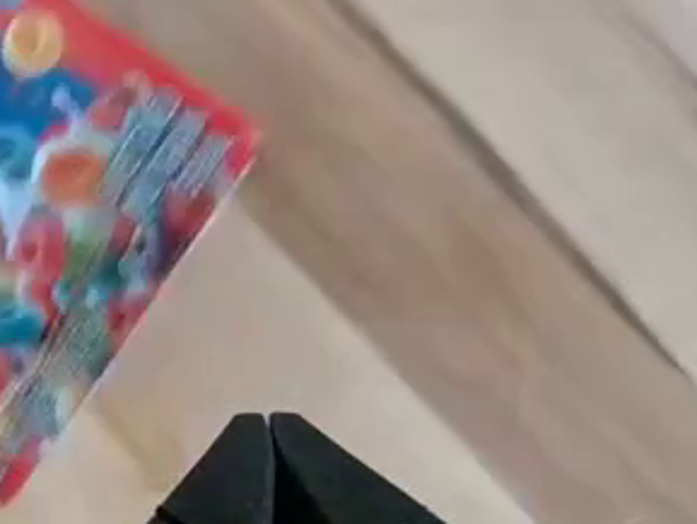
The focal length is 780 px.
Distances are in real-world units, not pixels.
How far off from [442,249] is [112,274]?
0.07 metres

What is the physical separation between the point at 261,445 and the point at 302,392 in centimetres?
7.1

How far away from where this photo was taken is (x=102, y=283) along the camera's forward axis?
0.430ft

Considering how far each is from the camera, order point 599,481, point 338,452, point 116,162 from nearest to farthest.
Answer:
1. point 338,452
2. point 116,162
3. point 599,481

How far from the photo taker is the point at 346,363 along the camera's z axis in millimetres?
163

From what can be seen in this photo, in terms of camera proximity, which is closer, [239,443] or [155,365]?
[239,443]

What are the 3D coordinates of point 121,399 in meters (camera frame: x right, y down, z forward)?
(-0.047, 0.028, 0.156)

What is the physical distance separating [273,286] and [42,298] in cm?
4.8

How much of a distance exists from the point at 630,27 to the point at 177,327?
104 mm

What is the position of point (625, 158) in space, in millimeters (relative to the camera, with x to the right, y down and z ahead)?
(52, -20, 166)

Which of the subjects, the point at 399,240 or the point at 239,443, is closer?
the point at 239,443

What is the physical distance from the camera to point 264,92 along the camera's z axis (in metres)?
0.15

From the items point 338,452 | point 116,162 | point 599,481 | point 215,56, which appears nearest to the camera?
point 338,452

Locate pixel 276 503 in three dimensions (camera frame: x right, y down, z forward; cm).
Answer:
(-0.8, 2.6, 8.2)

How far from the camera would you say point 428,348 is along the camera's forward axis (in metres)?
0.17

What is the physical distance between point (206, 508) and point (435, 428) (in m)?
0.10

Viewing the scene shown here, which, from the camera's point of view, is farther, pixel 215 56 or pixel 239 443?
pixel 215 56

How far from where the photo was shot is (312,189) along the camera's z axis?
15.8 centimetres

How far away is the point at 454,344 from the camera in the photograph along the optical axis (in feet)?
0.54

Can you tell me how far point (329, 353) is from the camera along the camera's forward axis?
0.531ft

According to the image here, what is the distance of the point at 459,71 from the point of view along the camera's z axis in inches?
6.27

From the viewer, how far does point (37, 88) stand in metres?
0.13

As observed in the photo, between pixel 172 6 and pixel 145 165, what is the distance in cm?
3.7
